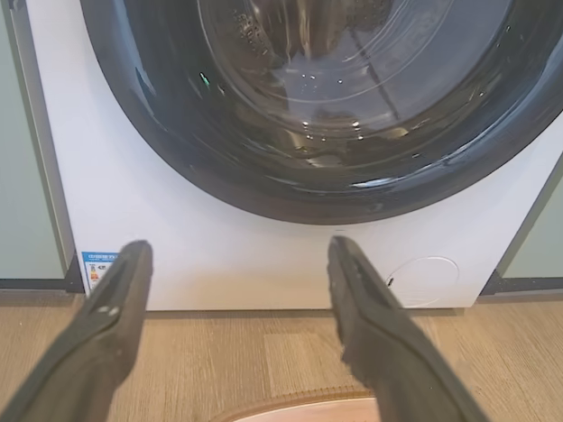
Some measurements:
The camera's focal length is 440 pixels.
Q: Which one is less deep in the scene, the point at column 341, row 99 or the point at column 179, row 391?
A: the point at column 341, row 99
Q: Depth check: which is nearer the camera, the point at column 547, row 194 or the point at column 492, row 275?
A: the point at column 547, row 194
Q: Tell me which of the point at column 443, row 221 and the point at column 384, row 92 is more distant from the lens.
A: the point at column 443, row 221
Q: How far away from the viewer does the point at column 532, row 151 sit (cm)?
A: ~54.3cm
